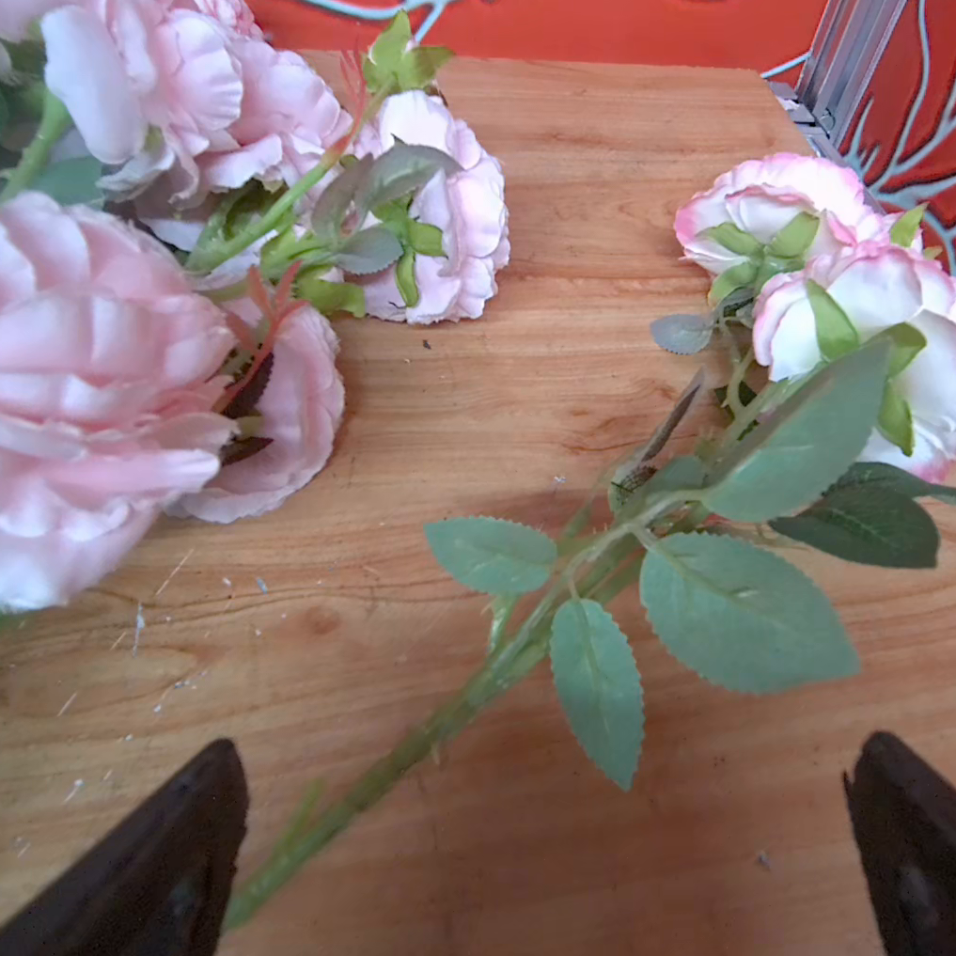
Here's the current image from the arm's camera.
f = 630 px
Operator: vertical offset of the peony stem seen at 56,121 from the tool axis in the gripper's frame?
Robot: up: 76 mm
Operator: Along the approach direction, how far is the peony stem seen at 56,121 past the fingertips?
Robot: 114 mm
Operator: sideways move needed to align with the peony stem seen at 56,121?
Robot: left: 124 mm
